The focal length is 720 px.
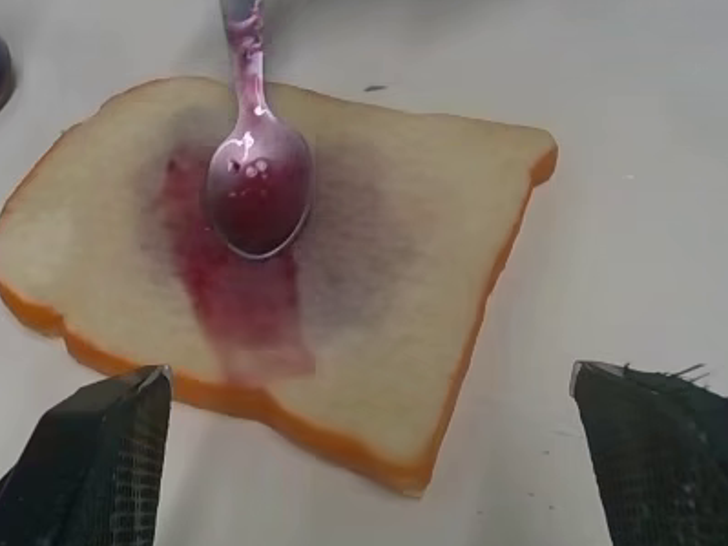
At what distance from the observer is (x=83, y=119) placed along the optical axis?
0.235 m

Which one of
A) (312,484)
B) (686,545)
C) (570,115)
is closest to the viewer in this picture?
(686,545)

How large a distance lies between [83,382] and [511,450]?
0.103m

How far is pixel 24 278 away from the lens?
0.177 metres

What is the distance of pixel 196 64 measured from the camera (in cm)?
24.8

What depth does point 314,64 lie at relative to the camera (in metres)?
0.243

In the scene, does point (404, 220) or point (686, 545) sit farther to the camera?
point (404, 220)

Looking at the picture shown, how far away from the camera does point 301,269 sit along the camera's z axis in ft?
0.572

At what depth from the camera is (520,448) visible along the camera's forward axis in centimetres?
15.5

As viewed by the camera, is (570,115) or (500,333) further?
(570,115)

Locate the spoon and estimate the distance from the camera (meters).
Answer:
(256,157), 0.177 meters

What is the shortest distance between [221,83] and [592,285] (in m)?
0.124

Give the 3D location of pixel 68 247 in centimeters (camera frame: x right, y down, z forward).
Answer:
(-7.6, -0.7, 18.2)

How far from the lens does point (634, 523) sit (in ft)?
0.289

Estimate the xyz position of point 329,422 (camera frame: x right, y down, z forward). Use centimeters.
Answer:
(-0.7, 3.1, 14.9)

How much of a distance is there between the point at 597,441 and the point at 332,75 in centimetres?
16.7

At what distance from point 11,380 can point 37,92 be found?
0.118 meters

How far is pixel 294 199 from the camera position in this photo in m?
0.179
